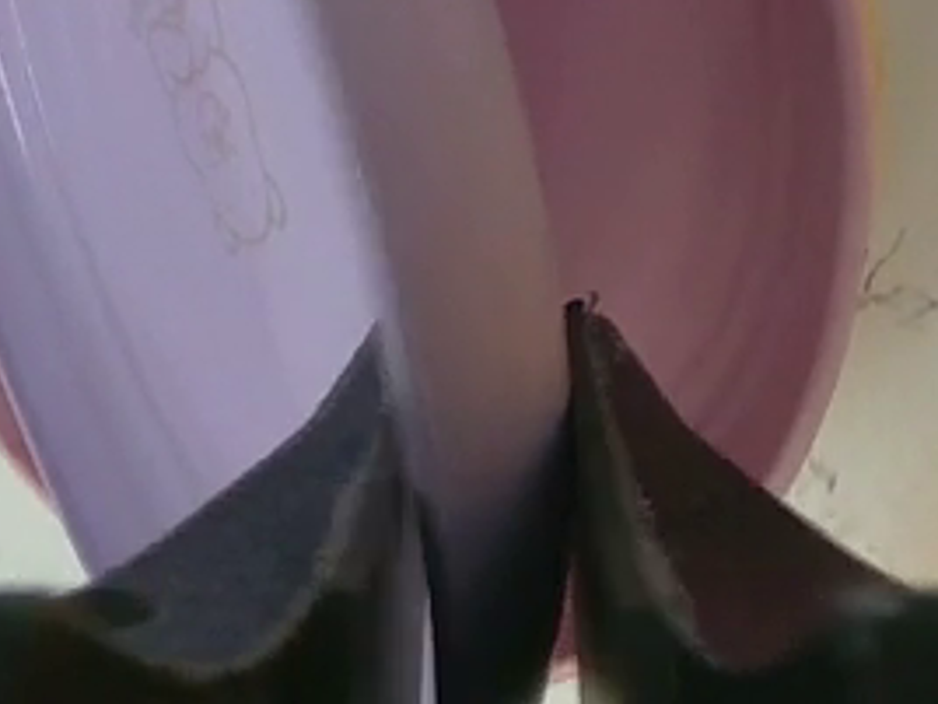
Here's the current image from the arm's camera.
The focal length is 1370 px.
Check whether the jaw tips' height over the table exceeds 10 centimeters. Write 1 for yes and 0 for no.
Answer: 0.
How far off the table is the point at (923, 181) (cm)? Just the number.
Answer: 0.0
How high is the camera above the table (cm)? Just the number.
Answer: 18.6
